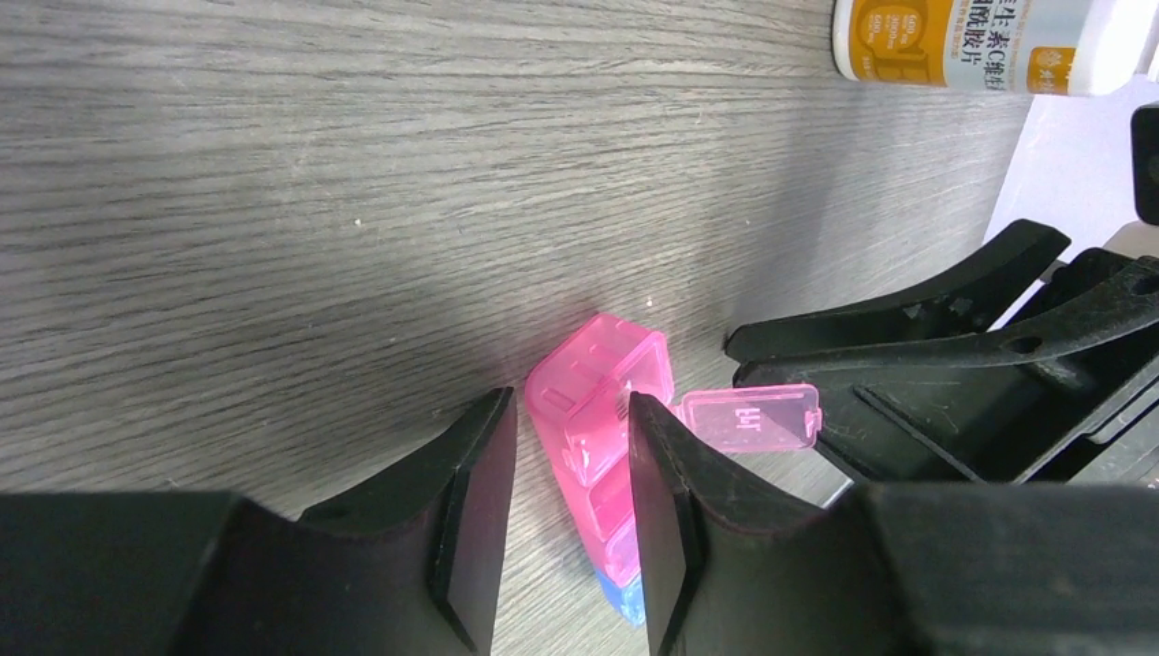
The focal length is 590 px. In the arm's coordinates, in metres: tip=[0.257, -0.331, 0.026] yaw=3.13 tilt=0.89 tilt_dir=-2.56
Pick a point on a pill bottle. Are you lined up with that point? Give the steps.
Pill bottle: pixel (1032, 47)
Going straight down, the gripper lands at: (566, 401)
Error right in the image ~ 0.139 m
Error up in the image ~ 0.084 m
Image right, in the arm's axes = (cos(yaw), sin(yaw)) = (cos(3.13), sin(3.13)) = (-1.000, 0.012)
Image up, in the arm's axes = (-sin(yaw), cos(yaw)) = (-0.012, -1.000)
Move = error right * image right + error up * image up = 0.139 * (-1.000, 0.012) + 0.084 * (-0.012, -1.000) = (-0.140, -0.082) m
New position = tip + move = (0.257, -0.331) + (-0.140, -0.082) = (0.117, -0.413) m
Length of the move = sqrt((-0.140)**2 + (-0.082)**2) = 0.162 m
Lined up (within 0.02 m)? 0.162 >= 0.02, so no
